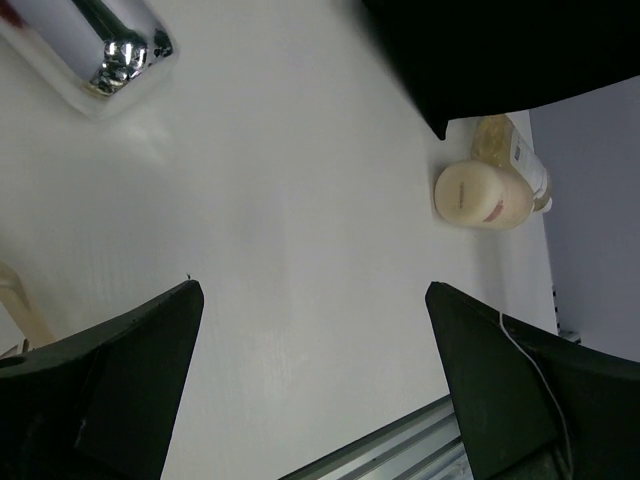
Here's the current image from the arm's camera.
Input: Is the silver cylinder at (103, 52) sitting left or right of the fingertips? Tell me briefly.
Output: Left, no doubt.
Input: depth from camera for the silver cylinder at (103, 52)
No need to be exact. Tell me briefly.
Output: Somewhere near 0.20 meters.
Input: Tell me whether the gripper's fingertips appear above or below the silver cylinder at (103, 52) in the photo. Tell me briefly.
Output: The gripper's fingertips appear below the silver cylinder at (103, 52) in the photo.
